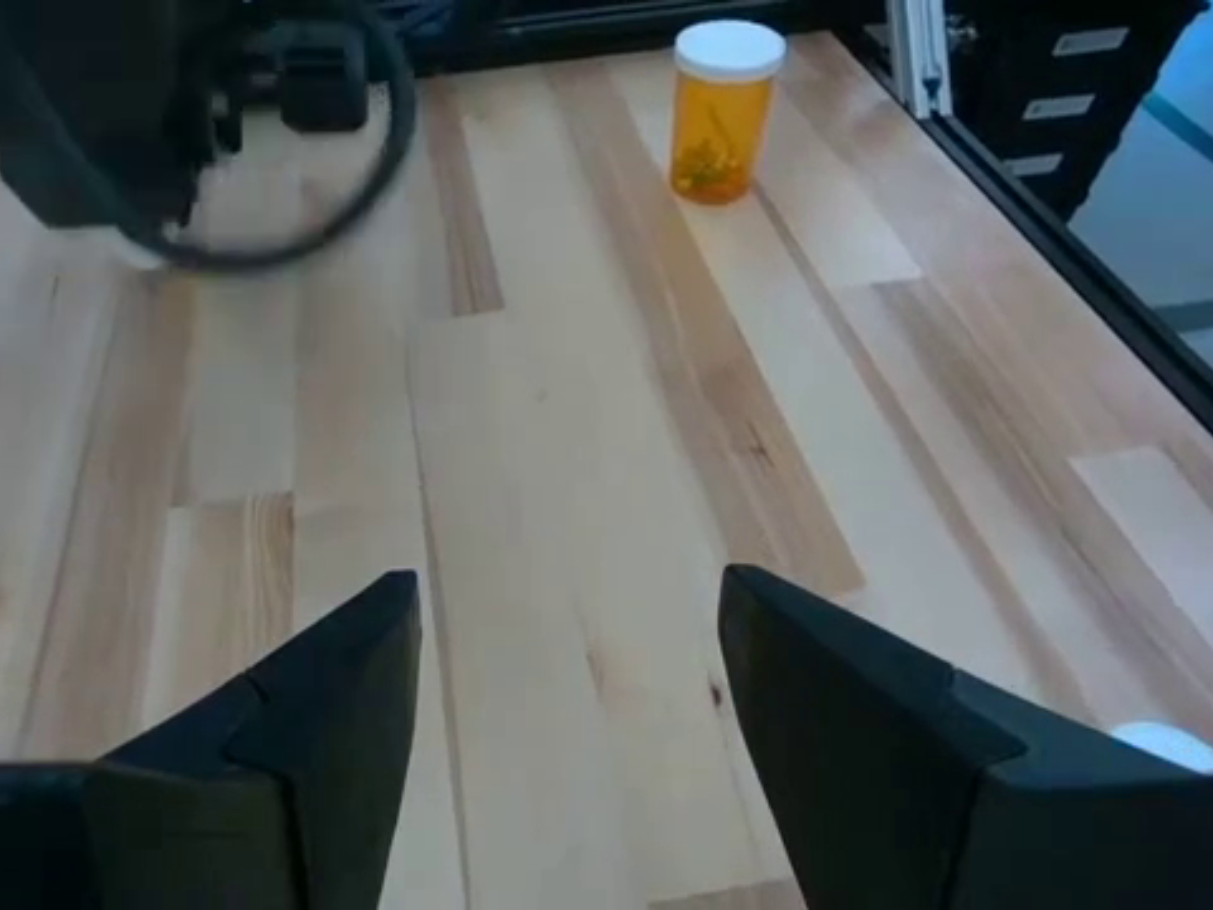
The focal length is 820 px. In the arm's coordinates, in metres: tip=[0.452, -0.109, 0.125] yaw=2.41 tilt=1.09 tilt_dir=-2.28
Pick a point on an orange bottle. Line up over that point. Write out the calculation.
Orange bottle: pixel (729, 51)
Going straight down, the gripper lands at: (558, 884)
Offset right in the picture ~ 0.085 m
Offset up in the picture ~ 0.299 m
Picture right, in the arm's axes = (cos(yaw), sin(yaw)) = (cos(2.41), sin(2.41)) = (-0.744, 0.668)
Picture up, in the arm's axes = (-sin(yaw), cos(yaw)) = (-0.668, -0.744)
Move = offset right * picture right + offset up * picture up = 0.085 * (-0.744, 0.668) + 0.299 * (-0.668, -0.744) = (-0.263, -0.166) m
Target = tip + move = (0.452, -0.109) + (-0.263, -0.166) = (0.189, -0.275) m
Distance to move = sqrt((-0.263)**2 + (-0.166)**2) = 0.311 m
Already lined up (within 0.02 m)? 0.311 >= 0.02, so no
